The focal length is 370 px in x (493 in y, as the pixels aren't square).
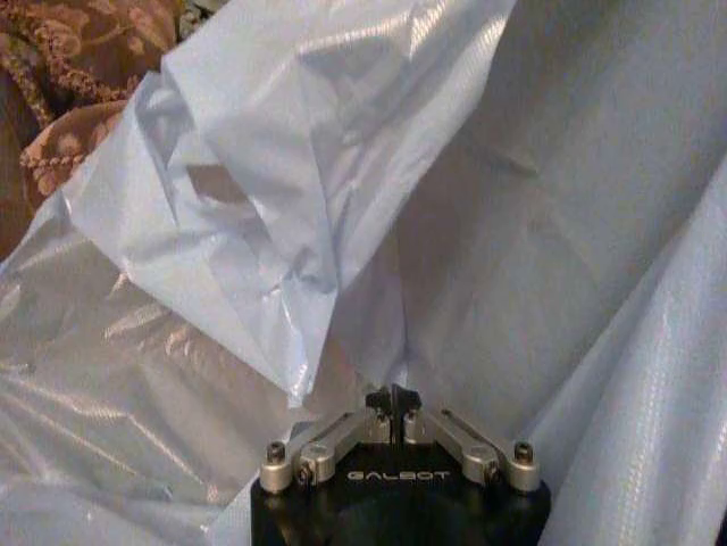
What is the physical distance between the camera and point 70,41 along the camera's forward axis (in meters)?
0.808

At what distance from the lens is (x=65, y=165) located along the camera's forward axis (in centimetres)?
75.2

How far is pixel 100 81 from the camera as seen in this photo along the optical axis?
32.88 inches

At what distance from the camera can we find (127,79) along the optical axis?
883mm

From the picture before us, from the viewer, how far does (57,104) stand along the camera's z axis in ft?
2.815
